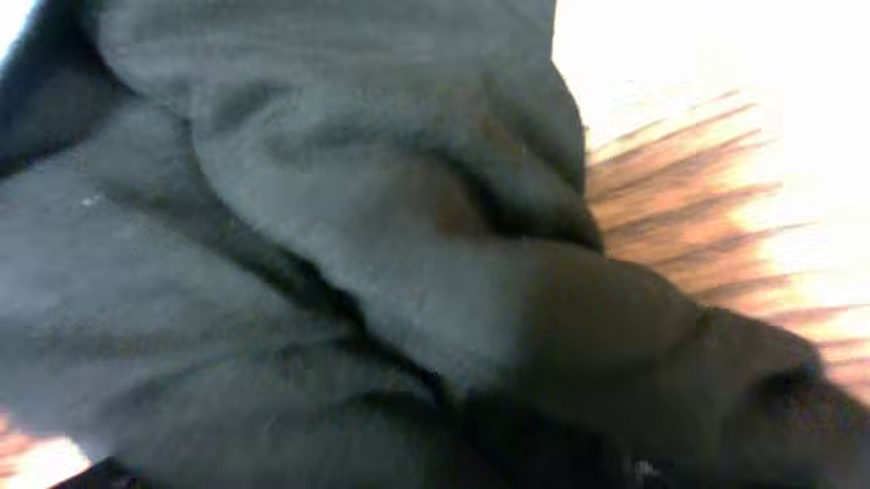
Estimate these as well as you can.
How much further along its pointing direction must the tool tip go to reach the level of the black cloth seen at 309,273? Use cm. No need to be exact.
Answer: 2 centimeters from the fingertips.
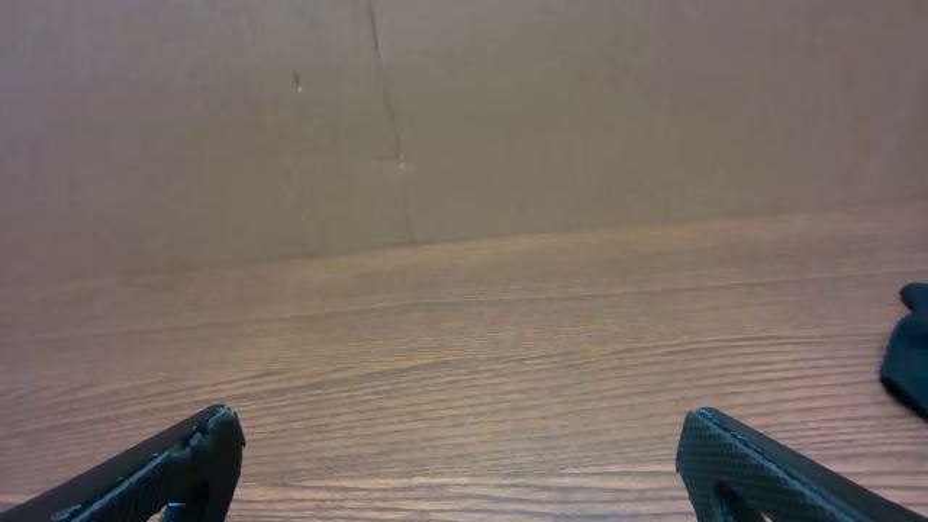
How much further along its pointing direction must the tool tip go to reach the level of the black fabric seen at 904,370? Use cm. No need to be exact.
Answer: 19 centimeters from the fingertips.
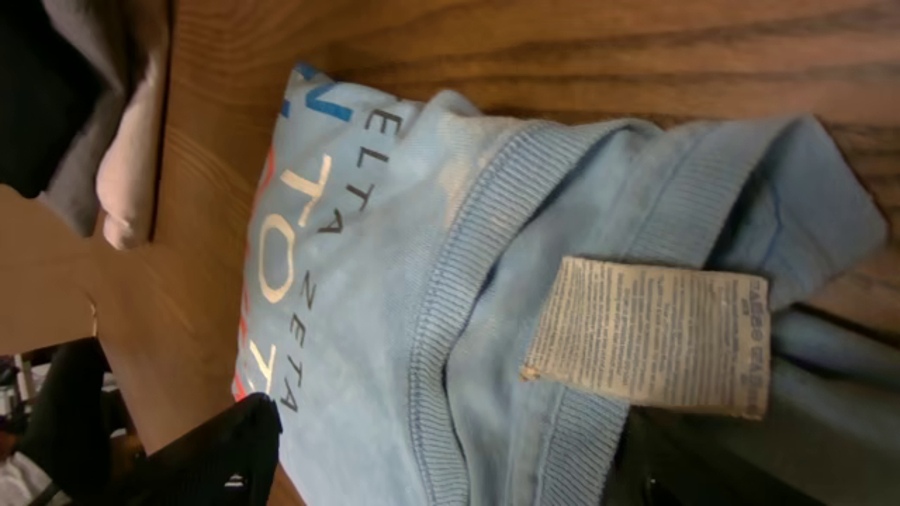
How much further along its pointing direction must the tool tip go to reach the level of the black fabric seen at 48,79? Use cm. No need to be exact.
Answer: 31 centimeters from the fingertips.
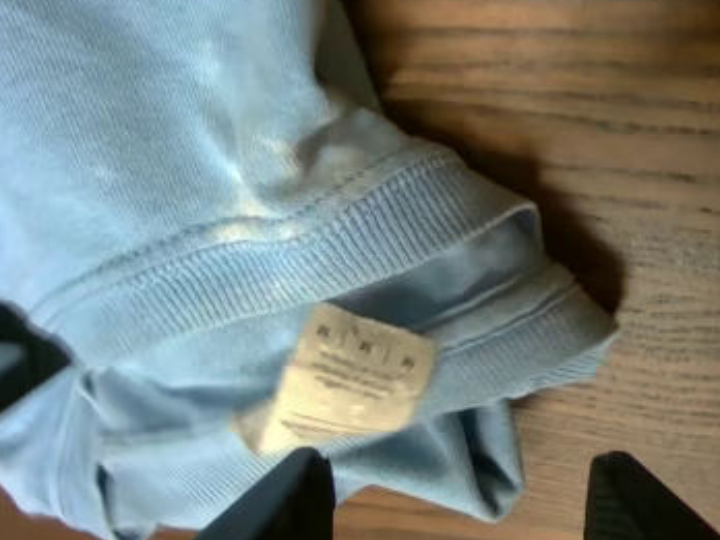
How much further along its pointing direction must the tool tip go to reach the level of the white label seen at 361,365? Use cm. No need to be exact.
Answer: 5 centimeters from the fingertips.
